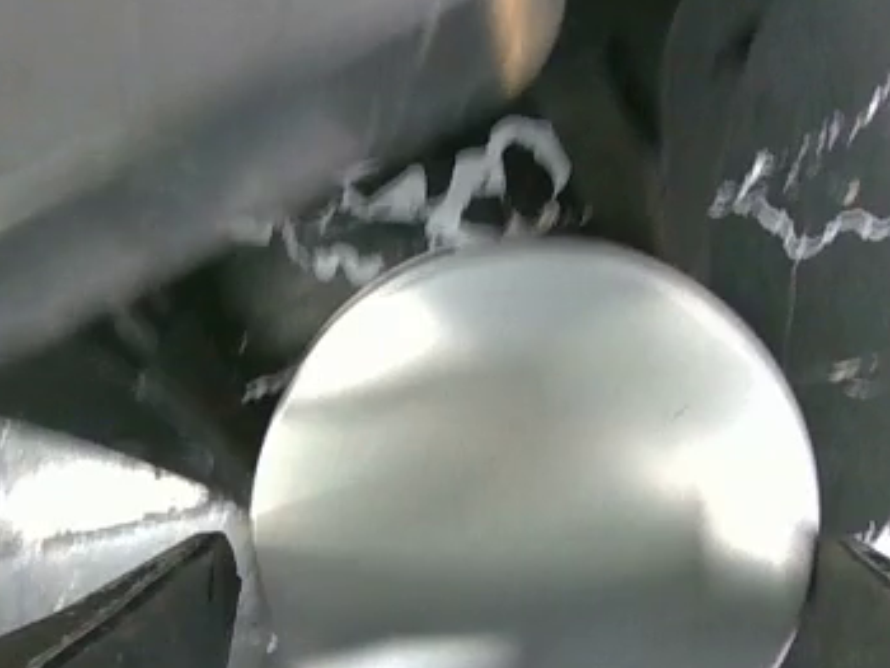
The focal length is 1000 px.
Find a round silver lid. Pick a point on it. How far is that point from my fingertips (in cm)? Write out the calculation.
Where the fingertips would meet: at (519, 560), depth ≈ 14.9 cm
Round silver lid: at (535, 509), depth ≈ 14.2 cm
Forward = object depth - fingertip depth = 14.2 - 14.9 = -0.7 cm
Right of the fingertips ≈ 0.2 cm
Down from the fingertips ≈ -0.8 cm
Straight-line distance = √(forward² + right² + down²) = √((-0.7)² + 0.2² + (-0.8)²) = 1.1 cm
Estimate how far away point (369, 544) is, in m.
0.141
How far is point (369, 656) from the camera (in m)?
0.142
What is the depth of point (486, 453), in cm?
14.1
